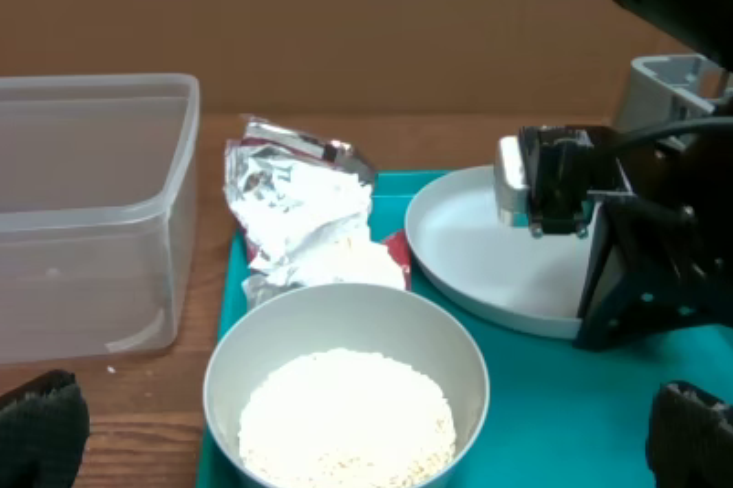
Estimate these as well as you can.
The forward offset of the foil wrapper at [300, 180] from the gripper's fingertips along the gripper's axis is twenty-eight centimetres.
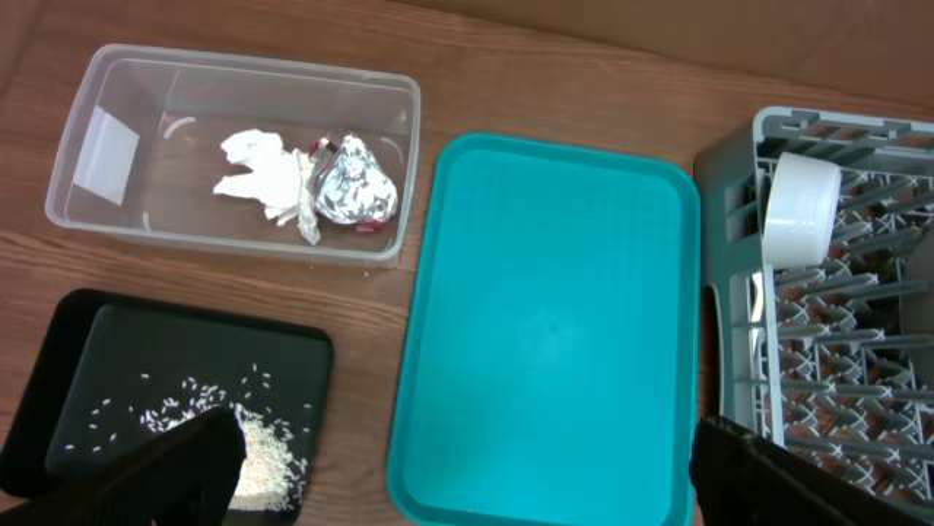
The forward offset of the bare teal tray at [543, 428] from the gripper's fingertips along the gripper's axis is twenty-nine centimetres.
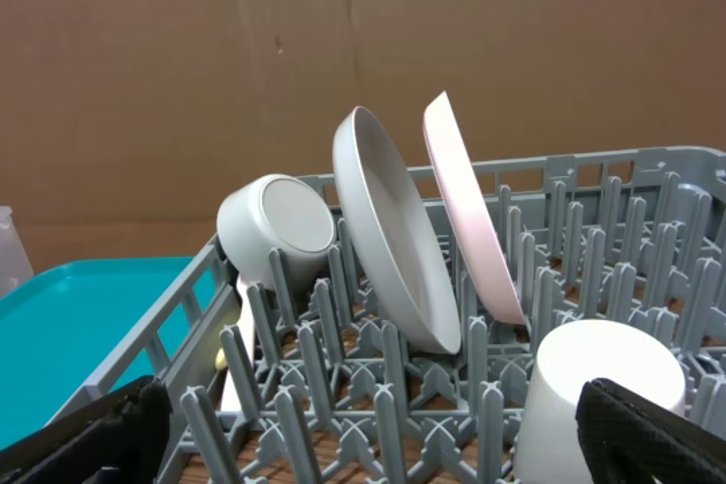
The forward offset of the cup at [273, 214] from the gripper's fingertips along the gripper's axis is twenty-nine centimetres.
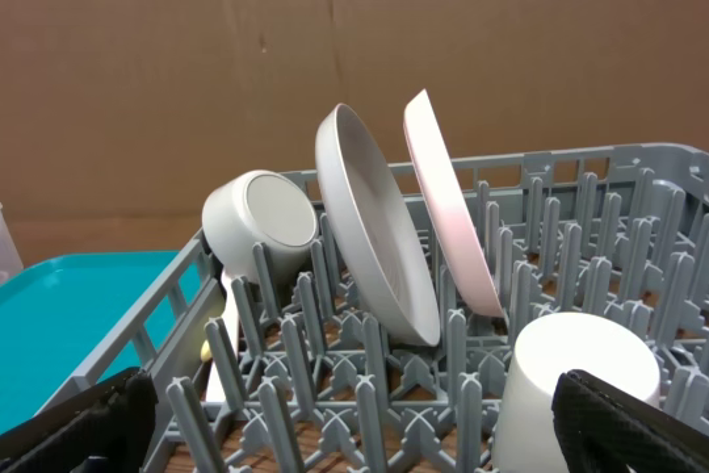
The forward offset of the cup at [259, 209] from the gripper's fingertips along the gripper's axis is twenty-nine centimetres.
